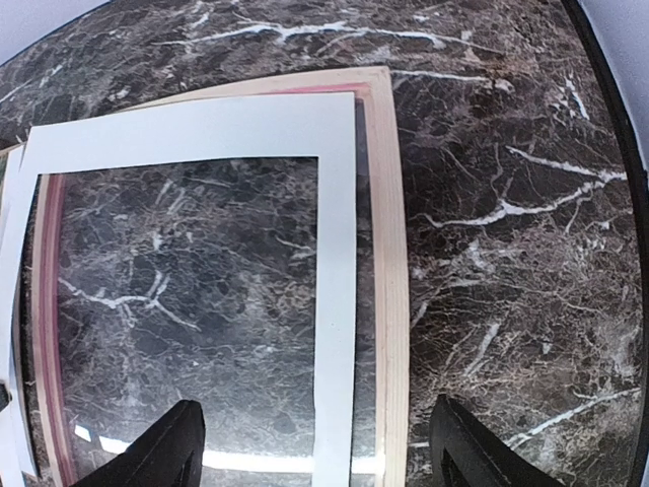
<question>The point at (58, 259) or the point at (506, 114), which one's closer?</question>
<answer>The point at (506, 114)</answer>
<question>How far away from the viewer does the point at (194, 117) sit, in m?</question>
<answer>0.26 meters</answer>
<question>please estimate depth for the point at (84, 70)
(in m)</question>
<answer>0.31 meters</answer>
<question>As seen in the photo, which lies farther from the camera: the point at (53, 161) or the point at (359, 437)?</question>
<answer>The point at (53, 161)</answer>
<question>how far between the point at (53, 161) and the point at (194, 117)
(in m)</question>
<answer>0.18 meters</answer>
